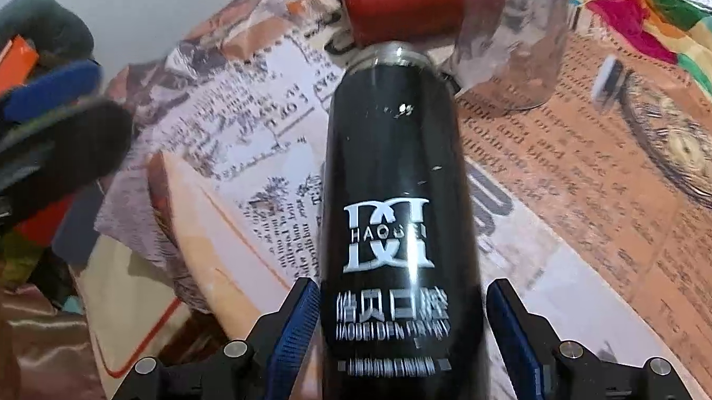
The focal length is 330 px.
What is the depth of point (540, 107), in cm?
19.1
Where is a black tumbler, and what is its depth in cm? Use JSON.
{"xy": [404, 380], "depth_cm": 8.3}
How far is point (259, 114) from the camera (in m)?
0.217
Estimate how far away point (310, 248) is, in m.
0.169
